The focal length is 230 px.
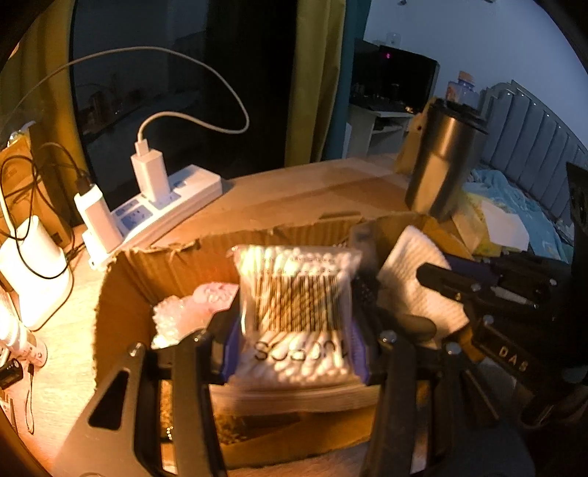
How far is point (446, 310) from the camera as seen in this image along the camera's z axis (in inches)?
5.14

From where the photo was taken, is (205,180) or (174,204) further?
(205,180)

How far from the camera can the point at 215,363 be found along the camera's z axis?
2.59 inches

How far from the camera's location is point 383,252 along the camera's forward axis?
0.632 feet

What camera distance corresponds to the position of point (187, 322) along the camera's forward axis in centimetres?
11.5

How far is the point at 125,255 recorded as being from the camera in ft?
0.403

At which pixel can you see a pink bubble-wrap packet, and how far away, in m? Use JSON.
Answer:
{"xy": [191, 308], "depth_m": 0.122}

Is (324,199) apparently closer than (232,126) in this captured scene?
Yes

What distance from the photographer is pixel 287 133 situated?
759 mm

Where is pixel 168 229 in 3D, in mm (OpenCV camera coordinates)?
(-143, -8, 233)

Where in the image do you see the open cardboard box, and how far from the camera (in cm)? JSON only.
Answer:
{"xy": [154, 264], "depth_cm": 13.6}

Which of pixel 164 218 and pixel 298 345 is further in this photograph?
pixel 164 218

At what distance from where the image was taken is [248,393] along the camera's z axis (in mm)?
82

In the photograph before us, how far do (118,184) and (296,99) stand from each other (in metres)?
0.598

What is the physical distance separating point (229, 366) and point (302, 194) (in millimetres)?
262

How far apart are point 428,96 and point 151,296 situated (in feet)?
5.764

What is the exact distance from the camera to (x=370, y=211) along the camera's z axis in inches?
11.40

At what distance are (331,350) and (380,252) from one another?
127 millimetres

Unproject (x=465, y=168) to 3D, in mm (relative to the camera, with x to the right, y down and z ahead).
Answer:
(217, -86, 212)
